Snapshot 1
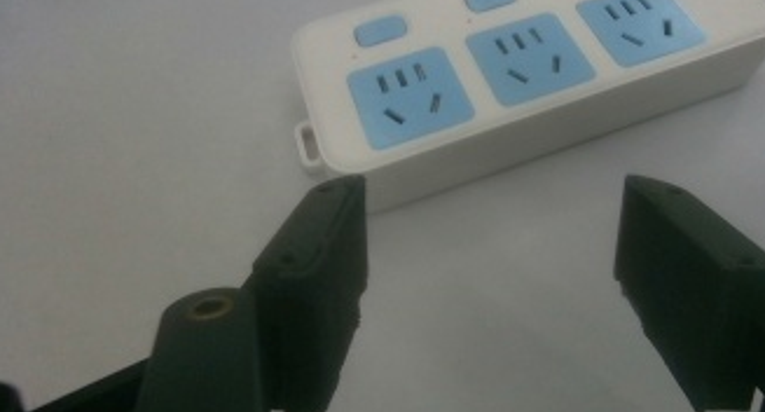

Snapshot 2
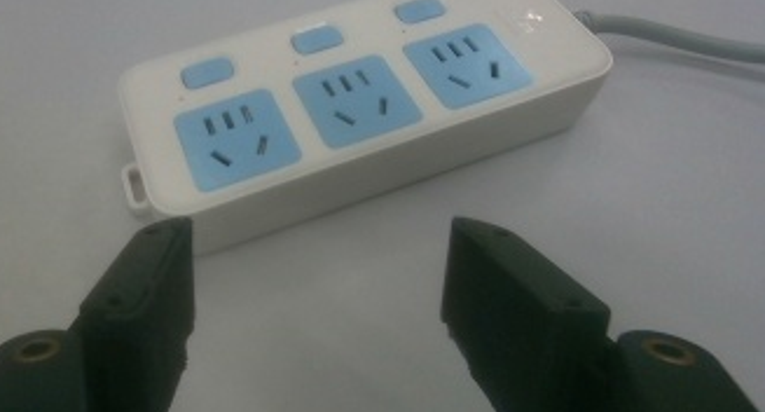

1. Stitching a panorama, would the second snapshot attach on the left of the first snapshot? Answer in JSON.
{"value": "no"}
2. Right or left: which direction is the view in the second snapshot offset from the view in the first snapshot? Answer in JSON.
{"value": "right"}
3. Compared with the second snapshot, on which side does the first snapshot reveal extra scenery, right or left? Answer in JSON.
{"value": "left"}
